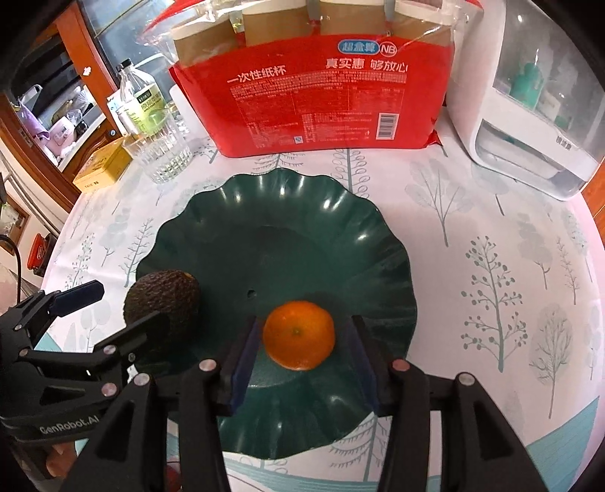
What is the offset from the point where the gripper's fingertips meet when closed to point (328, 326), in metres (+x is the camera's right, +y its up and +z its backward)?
(0.014, -0.004, -0.006)

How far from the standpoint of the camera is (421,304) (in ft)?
0.54

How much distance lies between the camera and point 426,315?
16.1cm

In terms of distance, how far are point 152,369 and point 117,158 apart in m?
0.41

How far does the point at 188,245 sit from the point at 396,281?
0.19m

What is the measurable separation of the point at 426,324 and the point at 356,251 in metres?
0.08

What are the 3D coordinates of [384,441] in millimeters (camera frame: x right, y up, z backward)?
(60, -134, -124)

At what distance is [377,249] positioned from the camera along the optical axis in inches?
6.73

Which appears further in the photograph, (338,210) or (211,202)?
(211,202)

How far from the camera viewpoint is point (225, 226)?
21.3cm

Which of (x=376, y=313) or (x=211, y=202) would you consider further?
(x=211, y=202)

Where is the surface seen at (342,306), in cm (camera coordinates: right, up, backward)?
(2.9, -3.4, -16.7)

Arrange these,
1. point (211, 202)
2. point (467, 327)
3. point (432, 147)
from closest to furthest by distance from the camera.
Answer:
point (467, 327), point (211, 202), point (432, 147)

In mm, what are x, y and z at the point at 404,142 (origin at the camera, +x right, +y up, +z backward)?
(120, 140, -232)

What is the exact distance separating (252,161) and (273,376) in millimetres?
240

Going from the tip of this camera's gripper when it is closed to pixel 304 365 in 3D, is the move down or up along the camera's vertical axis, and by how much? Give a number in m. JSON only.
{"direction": "down", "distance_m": 0.029}

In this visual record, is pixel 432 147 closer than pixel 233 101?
No

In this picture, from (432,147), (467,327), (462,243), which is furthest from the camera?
(432,147)

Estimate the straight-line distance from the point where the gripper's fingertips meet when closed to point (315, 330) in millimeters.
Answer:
8

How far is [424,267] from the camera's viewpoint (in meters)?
0.18

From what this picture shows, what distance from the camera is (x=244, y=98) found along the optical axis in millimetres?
180

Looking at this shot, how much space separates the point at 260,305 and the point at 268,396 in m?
0.07

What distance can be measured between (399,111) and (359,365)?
23.5 centimetres

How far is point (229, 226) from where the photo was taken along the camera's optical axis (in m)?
0.21

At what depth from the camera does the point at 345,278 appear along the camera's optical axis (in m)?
0.18

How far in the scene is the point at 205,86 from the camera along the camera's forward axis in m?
0.16

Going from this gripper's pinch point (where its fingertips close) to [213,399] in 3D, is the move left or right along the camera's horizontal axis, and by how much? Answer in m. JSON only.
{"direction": "left", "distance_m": 0.030}
